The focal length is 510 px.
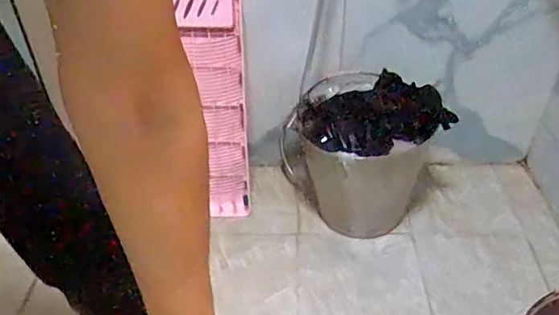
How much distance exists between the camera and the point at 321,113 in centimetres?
123.6

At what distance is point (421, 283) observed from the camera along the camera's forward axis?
1200mm

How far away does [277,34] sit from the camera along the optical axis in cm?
120.4

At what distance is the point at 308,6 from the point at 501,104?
58.3cm

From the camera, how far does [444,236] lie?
1.32 meters

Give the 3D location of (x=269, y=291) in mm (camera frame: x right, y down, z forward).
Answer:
(-22, 305, 1164)

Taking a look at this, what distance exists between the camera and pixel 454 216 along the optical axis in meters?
1.35

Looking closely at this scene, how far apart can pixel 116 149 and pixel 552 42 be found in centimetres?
109.9

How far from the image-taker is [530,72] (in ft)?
4.05

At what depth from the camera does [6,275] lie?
109.9cm

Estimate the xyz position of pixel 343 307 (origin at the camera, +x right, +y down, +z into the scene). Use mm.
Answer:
(147, 344, 1150)

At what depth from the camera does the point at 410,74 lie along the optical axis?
1.27 meters

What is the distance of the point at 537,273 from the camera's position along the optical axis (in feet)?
3.78

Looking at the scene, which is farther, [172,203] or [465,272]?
[465,272]

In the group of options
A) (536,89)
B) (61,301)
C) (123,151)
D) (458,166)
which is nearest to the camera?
(123,151)

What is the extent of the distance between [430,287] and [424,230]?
0.20 metres

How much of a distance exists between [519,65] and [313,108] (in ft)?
1.74

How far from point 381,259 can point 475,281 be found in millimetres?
238

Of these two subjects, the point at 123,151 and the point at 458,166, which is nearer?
the point at 123,151

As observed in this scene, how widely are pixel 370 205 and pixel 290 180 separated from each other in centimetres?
24.9

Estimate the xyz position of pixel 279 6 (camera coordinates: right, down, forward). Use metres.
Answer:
(0.003, -0.337, 1.175)

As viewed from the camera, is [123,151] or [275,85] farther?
[275,85]

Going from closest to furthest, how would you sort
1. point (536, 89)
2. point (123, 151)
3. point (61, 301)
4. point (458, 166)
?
point (123, 151) < point (61, 301) < point (536, 89) < point (458, 166)
